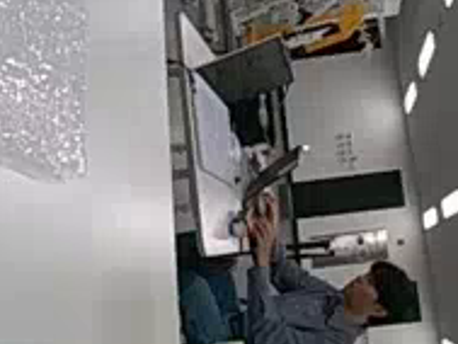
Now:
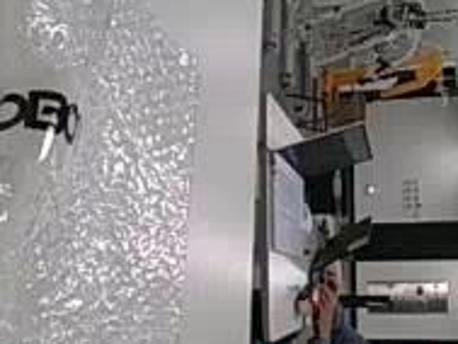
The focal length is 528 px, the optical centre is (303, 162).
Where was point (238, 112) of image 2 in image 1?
out of view
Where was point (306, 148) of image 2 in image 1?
[224, 66]
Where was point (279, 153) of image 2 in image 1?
[198, 73]
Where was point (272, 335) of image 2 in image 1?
[208, 249]
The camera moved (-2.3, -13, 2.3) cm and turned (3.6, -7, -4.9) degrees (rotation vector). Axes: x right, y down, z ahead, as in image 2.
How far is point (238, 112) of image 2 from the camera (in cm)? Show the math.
Match in image 1: out of view, so can't triangulate
Estimated depth ≈ 67.9 cm
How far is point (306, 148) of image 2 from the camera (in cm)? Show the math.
Match in image 1: (224, 66)
Lens distortion: small
With the camera's turn undone = (224, 66) rotated by (-3.6, 7, 4.9) degrees = (296, 97)
Shift in y = 97 - 148 = -51 px
Pixels from centre = 97 - 162 = -65 px
Depth = (focal length · move down - pixels from centre · move ahead) / shift = (528 · (-13) - (-65) · 2.3) / (-51) = (-6864 - (-149.5)) / (-51) = -6714.5 / (-51) = 131.7 cm
